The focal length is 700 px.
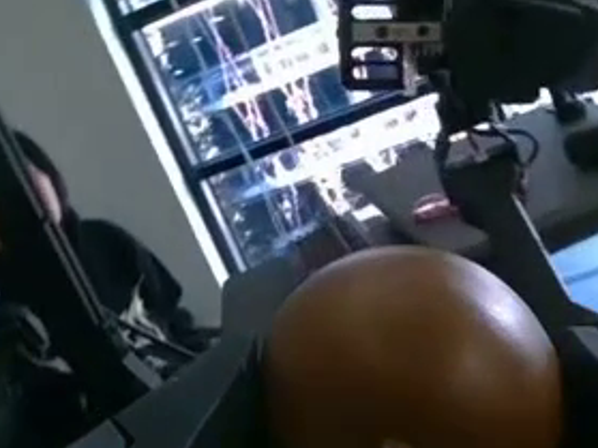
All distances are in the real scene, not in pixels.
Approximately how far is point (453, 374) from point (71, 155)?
11.555 ft

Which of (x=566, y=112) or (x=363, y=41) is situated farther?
(x=566, y=112)

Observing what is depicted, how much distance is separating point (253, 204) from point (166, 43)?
0.935 m

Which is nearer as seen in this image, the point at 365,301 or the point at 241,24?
the point at 365,301

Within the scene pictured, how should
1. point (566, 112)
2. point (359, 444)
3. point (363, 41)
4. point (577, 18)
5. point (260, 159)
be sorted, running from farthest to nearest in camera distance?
point (260, 159)
point (566, 112)
point (363, 41)
point (577, 18)
point (359, 444)

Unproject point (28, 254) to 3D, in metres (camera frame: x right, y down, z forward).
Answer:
(-0.203, 0.023, 0.540)

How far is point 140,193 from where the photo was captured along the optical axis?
349.0cm

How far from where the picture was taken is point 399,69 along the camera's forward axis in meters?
0.345

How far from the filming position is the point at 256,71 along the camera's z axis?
3.574 metres

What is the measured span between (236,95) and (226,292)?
2457mm

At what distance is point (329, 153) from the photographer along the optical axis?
3642 mm

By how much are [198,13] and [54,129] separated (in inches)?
35.39

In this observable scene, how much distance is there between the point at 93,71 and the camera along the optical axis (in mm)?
3349

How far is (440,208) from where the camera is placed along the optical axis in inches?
39.08

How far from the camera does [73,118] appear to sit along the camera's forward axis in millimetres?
3383

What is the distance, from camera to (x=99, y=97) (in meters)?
3.377

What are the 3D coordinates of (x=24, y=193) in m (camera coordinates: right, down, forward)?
(-0.202, -0.022, 0.530)

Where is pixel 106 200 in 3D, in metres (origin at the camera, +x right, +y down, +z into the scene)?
(-0.933, -0.114, 3.474)

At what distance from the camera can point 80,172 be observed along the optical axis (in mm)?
3435

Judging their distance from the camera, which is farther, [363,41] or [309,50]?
[309,50]

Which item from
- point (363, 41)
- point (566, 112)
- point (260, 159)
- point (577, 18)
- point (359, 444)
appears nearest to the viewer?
point (359, 444)

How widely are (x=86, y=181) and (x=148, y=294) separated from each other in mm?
2255

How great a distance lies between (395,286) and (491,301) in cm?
1.4
